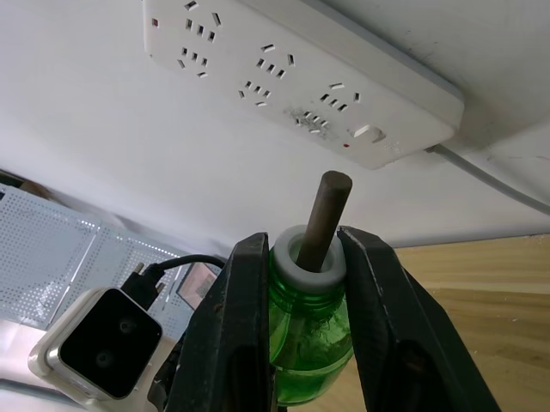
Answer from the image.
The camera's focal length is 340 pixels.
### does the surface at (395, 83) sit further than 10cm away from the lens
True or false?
true

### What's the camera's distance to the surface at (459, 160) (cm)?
22.2cm

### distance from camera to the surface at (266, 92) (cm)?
19.2cm

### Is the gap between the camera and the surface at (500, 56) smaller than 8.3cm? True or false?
false

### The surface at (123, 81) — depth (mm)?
283mm

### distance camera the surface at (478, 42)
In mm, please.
144mm

